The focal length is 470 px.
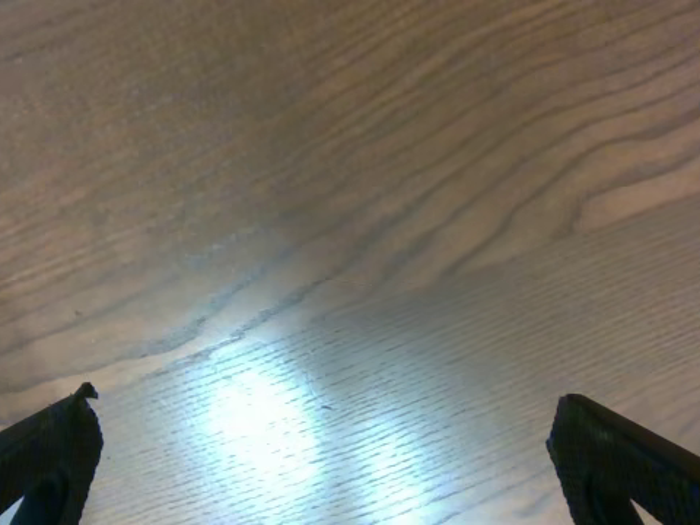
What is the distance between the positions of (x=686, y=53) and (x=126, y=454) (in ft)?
1.298

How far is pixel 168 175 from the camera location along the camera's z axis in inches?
9.98

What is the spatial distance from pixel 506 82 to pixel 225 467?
284 mm

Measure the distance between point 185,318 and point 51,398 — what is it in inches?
4.09

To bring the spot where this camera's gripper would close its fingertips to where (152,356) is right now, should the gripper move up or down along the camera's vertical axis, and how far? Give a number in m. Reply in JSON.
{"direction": "down", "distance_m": 0.023}

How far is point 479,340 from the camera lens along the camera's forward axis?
0.288 m

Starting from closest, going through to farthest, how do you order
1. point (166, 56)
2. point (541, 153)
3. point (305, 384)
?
1. point (166, 56)
2. point (541, 153)
3. point (305, 384)

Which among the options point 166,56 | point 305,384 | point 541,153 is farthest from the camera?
point 305,384

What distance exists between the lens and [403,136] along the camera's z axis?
25.5cm

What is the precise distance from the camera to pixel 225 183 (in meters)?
0.256

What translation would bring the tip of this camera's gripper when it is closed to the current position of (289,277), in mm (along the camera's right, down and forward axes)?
(-29, -26, 177)

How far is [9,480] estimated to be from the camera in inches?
2.72

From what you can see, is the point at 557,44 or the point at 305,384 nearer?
the point at 557,44

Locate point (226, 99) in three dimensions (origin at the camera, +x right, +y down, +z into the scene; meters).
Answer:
(-0.065, -0.086, 0.246)

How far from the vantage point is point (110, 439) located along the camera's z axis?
293 millimetres

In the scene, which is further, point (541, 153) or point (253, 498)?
point (253, 498)

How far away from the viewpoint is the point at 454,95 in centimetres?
25.2

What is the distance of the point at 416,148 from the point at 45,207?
20.9cm

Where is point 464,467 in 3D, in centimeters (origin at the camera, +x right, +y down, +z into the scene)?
(7.4, 13.3, 31.0)

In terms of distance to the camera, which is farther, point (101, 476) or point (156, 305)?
point (101, 476)

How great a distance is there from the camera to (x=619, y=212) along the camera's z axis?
27.2 centimetres

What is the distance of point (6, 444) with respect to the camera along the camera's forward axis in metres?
0.070

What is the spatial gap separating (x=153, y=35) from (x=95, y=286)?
14.3cm

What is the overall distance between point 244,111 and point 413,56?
0.093 m

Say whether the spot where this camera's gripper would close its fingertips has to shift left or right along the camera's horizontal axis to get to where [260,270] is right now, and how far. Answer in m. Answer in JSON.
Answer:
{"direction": "left", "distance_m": 0.046}

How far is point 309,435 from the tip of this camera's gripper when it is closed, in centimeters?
21.8

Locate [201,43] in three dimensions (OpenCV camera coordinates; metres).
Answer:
(-0.076, -0.113, 0.238)
